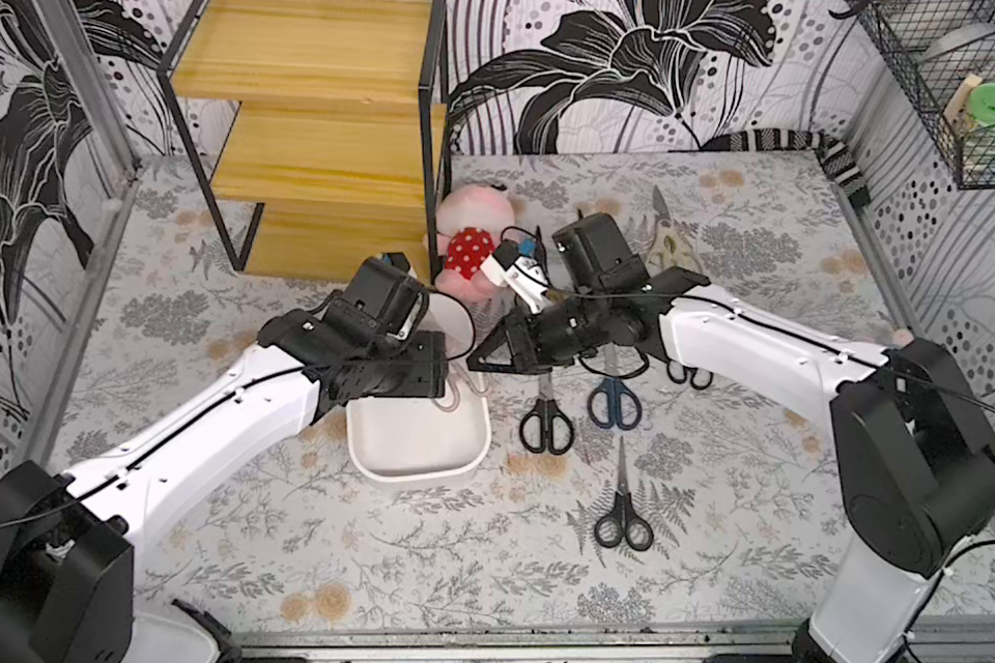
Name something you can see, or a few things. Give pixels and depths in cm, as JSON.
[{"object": "medium black handled scissors", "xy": [622, 523], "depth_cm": 85.8}, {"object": "green lid in basket", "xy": [992, 103], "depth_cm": 81.2}]
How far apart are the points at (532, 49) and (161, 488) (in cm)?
84.1
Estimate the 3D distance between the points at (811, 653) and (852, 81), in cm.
84.4
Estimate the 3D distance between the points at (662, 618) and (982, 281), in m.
0.597
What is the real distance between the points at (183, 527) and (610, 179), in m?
0.784
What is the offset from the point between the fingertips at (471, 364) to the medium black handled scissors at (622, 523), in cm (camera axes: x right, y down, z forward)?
17.2, 18.2, 0.6
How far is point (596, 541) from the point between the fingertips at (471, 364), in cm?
24.4
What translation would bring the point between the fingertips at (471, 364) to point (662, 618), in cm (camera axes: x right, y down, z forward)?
20.3, 26.3, -4.6
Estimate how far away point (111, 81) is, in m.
1.151
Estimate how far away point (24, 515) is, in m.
0.426
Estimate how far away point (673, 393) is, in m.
0.967
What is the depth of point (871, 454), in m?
0.479
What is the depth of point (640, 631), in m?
0.816
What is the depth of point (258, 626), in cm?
80.5
